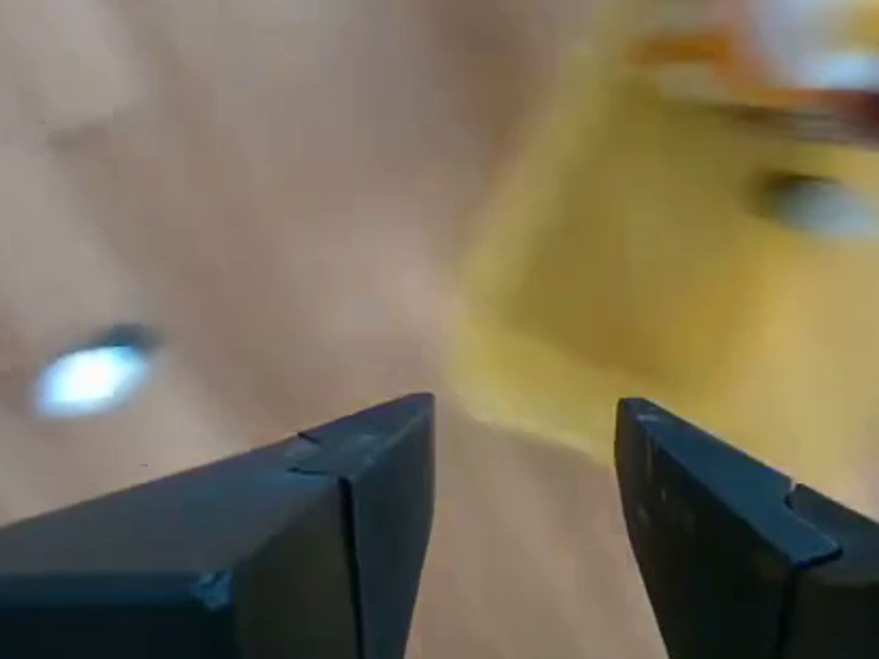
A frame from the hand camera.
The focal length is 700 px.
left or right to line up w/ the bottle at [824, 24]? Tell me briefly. I'd say right.
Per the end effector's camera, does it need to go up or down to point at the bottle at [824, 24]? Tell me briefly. Shift up.
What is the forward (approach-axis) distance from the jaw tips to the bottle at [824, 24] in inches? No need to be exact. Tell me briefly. Looks like 2 inches.
